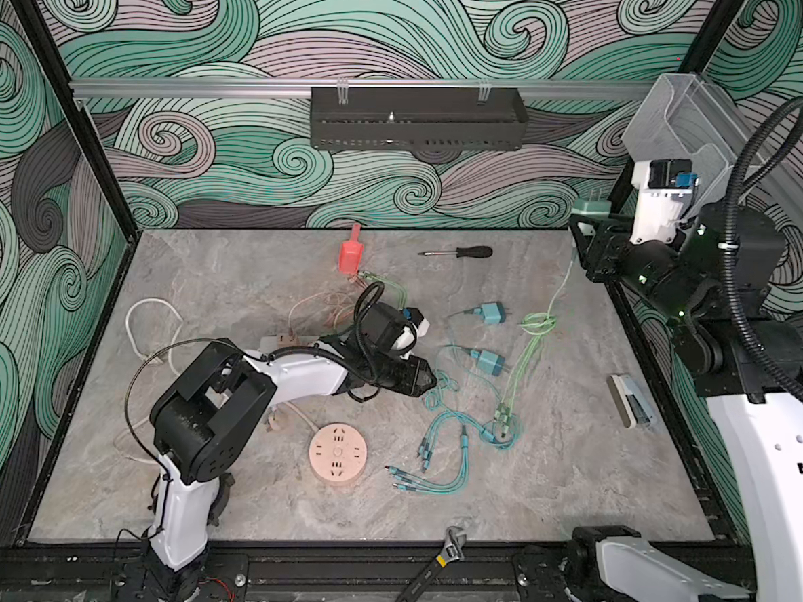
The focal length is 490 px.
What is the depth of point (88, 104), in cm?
100.8
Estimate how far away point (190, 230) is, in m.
1.246
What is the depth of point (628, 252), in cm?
54.6
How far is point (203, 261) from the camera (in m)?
1.181
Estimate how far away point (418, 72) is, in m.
0.964
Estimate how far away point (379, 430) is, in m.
0.908
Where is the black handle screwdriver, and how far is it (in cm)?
(462, 251), 118.2 cm
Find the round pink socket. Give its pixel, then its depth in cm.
(338, 454), 85.5 cm
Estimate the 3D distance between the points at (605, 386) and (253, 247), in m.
0.822
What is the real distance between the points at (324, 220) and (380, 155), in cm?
23.8
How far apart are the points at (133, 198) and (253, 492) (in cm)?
75.3
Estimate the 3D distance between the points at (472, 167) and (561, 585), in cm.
82.1
